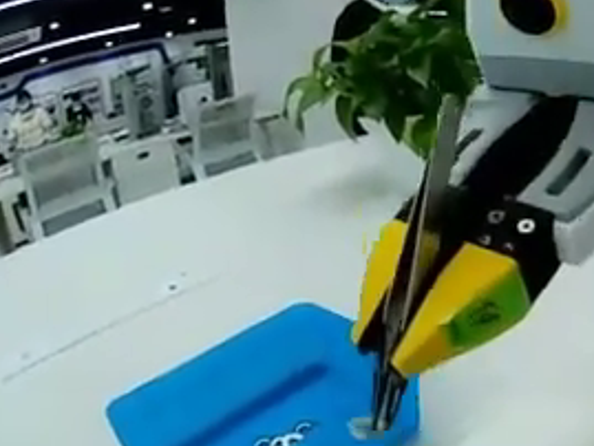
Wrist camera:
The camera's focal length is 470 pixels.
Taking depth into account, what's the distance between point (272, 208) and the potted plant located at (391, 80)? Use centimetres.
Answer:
29.1 centimetres
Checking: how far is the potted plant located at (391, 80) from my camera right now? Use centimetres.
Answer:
68.0 centimetres
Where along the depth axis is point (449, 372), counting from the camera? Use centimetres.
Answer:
31.2 centimetres
